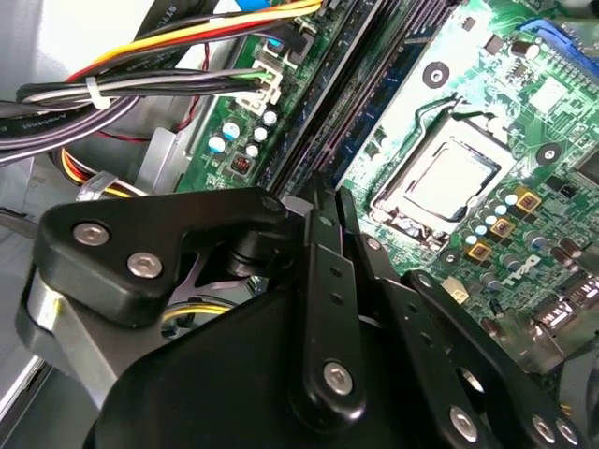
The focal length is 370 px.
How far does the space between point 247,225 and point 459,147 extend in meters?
0.12

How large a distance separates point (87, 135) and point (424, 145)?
0.470 ft

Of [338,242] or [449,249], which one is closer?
[338,242]

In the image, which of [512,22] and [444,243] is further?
[444,243]

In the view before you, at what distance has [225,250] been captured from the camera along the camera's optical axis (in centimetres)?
11.1

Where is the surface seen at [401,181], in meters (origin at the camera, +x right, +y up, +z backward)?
(0.052, 0.020, -0.187)

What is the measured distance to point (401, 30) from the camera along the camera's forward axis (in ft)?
0.50

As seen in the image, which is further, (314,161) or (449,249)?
(449,249)

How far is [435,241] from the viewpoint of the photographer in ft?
0.68

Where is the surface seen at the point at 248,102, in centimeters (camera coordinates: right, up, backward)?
(-2.0, 4.7, -14.7)

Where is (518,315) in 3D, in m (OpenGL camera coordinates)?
(0.144, -0.061, -0.239)

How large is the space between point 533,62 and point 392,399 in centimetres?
16.2

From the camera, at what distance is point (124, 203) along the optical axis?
8.6cm

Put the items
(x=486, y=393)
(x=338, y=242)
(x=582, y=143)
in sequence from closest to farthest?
(x=486, y=393), (x=338, y=242), (x=582, y=143)

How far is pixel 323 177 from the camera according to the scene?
0.16 m

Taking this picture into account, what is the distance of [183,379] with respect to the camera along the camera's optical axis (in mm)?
61

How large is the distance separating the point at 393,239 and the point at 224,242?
0.13 meters

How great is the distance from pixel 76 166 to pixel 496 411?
6.97 inches

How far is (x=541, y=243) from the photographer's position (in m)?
0.21

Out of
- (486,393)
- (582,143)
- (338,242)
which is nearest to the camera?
(486,393)

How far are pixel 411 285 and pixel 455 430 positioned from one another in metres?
0.06

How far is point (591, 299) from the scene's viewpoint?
0.23 meters

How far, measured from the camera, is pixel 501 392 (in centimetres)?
8.9
